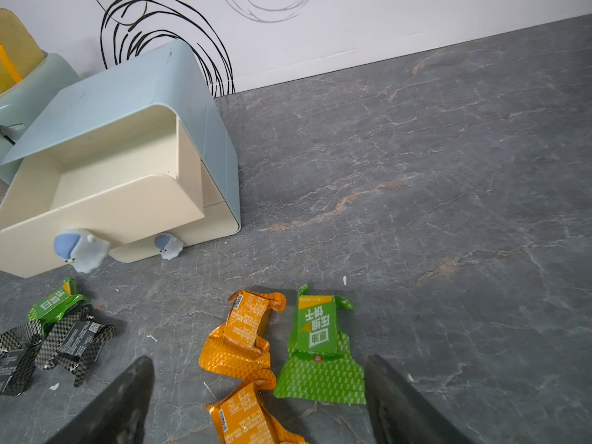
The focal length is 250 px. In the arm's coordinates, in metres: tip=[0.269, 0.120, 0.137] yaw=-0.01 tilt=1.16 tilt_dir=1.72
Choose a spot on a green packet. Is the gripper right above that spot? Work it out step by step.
Green packet: pixel (322, 375)
Spot straight below the gripper: (313, 396)
Error right in the image ~ 0.009 m
Error up in the image ~ 0.013 m
Image right, in the arm's axes = (cos(yaw), sin(yaw)) = (cos(-0.01), sin(-0.01)) = (1.000, -0.010)
Image up, in the arm's axes = (-sin(yaw), cos(yaw)) = (0.010, 1.000)
Move = error right * image right + error up * image up = 0.009 * (1.000, -0.010) + 0.013 * (0.010, 1.000) = (0.009, 0.013) m
Goal = tip + move = (0.269, 0.120) + (0.009, 0.013) = (0.278, 0.133) m
Distance to move = sqrt(0.009**2 + 0.013**2) = 0.016 m
Lined up (within 0.02 m)? 0.016 < 0.02, so yes
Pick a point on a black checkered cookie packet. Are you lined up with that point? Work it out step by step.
Black checkered cookie packet: pixel (78, 313)
Spot straight below the gripper: (313, 396)
Error right in the image ~ -0.271 m
Error up in the image ~ 0.082 m
Image right, in the arm's axes = (cos(yaw), sin(yaw)) = (cos(-0.01), sin(-0.01)) = (1.000, -0.010)
Image up, in the arm's axes = (-sin(yaw), cos(yaw)) = (0.010, 1.000)
Move = error right * image right + error up * image up = -0.271 * (1.000, -0.010) + 0.082 * (0.010, 1.000) = (-0.270, 0.085) m
Goal = tip + move = (0.269, 0.120) + (-0.270, 0.085) = (-0.001, 0.205) m
Distance to move = sqrt((-0.270)**2 + 0.085**2) = 0.283 m
Lined up (within 0.02 m)? 0.283 >= 0.02, so no
